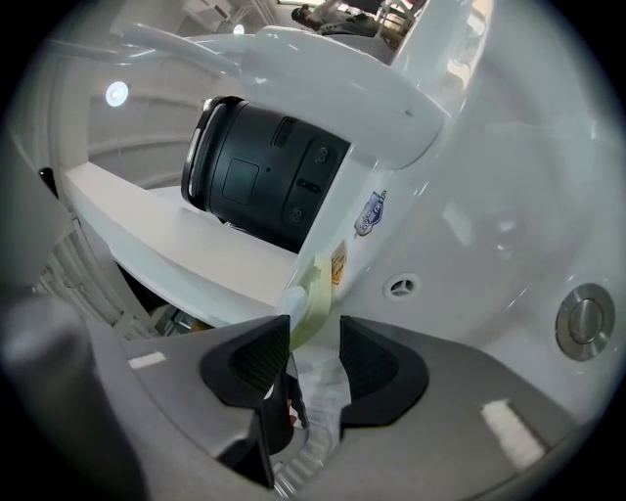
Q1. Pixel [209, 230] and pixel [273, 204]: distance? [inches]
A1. 9.5 in or so.

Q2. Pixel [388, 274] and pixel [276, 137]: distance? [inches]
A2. 21.8 in or so.

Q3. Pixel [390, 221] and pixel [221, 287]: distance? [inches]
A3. 15.1 in or so.

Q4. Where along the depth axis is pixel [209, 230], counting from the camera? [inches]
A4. 17.6 in or so.

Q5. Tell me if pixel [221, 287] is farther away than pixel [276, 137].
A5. No

